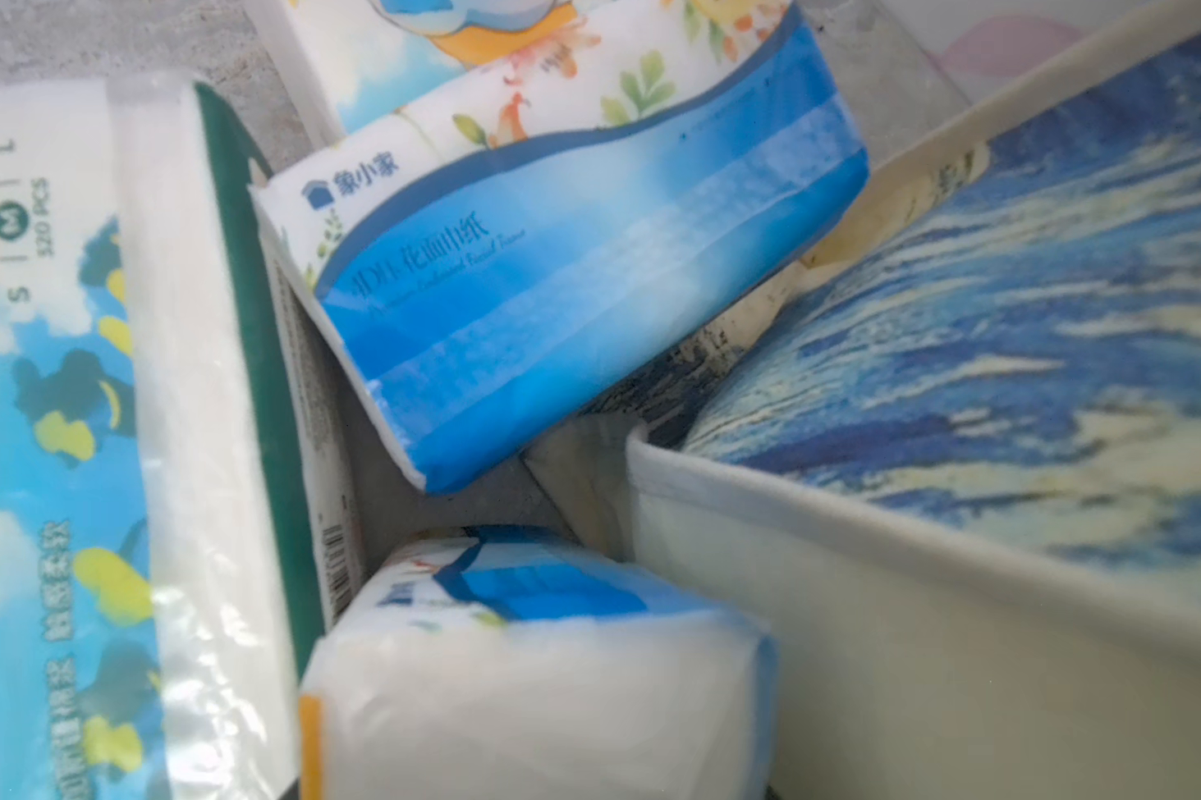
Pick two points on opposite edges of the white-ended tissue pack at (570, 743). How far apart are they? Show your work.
True size ≈ 5.6 cm
Edge pixels: (303, 743), (771, 743)
Apparent size = 771 - 303 = 468 px
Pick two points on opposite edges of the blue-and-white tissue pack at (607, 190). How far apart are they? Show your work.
True size ≈ 13.0 cm
Edge pixels: (334, 351), (825, 64)
Apparent size = √((825 - 334)² + (351 - 64)²) = 569 px
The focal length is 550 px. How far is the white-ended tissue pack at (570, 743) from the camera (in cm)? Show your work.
Depth = focal length · true size / apparent size = 550 · 5.6 / 468 = 6.6 cm
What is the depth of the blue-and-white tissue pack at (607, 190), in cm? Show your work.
Depth = focal length · true size / apparent size = 550 · 13.0 / 569 = 12.6 cm
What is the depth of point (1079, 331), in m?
0.074
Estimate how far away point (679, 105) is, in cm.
12.4
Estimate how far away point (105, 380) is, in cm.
10.0
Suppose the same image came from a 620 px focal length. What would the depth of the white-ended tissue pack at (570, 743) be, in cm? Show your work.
Depth = focal length · true size / apparent size = 620 · 5.6 / 468 = 7.4 cm
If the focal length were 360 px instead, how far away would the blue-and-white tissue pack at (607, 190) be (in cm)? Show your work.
Depth = focal length · true size / apparent size = 360 · 13.0 / 569 = 8.2 cm
